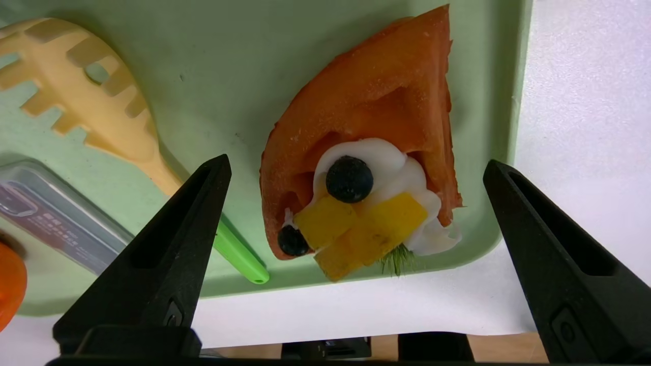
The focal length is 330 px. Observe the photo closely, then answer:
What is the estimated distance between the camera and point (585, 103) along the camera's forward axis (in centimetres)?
12.5

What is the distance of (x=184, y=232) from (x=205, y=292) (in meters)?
0.17

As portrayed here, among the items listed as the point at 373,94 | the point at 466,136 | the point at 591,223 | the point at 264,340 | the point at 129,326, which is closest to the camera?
the point at 129,326

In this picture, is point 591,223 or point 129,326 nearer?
point 129,326

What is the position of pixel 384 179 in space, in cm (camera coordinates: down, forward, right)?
(-0.2, 9.5, 1.6)

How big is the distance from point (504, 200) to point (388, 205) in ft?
0.12

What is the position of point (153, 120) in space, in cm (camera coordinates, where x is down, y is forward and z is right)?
(-2.7, 13.6, -7.3)

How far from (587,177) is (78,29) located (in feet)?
0.69

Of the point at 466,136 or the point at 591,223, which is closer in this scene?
the point at 466,136

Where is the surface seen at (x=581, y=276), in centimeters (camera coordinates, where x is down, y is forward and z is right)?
(2.0, 6.9, 5.4)

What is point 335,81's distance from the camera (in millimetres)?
96

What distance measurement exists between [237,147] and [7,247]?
6.90 inches

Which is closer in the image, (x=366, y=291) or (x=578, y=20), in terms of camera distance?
(x=578, y=20)

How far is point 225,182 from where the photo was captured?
0.12 metres

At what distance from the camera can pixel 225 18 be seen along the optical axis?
10.7 centimetres

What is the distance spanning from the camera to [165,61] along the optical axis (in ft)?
0.39

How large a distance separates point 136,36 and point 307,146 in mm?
72

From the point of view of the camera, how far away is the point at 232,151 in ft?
0.48

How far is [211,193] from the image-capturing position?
0.326 ft

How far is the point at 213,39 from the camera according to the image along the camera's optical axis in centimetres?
11.2

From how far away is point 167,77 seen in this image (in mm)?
122

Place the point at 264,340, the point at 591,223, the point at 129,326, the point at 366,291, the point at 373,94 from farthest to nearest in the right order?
the point at 264,340
the point at 366,291
the point at 591,223
the point at 373,94
the point at 129,326

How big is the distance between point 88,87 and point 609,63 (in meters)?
0.18
